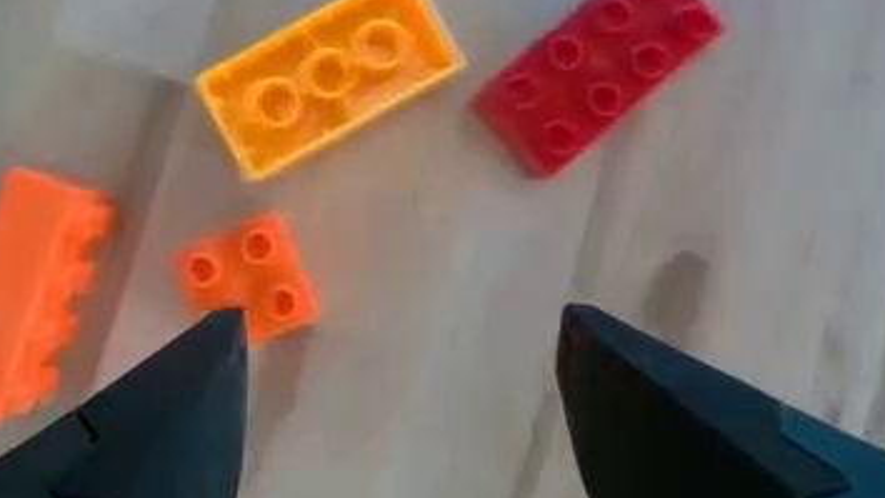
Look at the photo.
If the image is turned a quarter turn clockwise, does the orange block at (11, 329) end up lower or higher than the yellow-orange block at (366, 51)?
Higher.
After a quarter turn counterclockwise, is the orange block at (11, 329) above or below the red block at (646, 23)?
Below.
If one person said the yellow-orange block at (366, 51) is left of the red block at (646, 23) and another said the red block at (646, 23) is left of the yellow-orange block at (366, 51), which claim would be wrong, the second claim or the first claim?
The second claim.
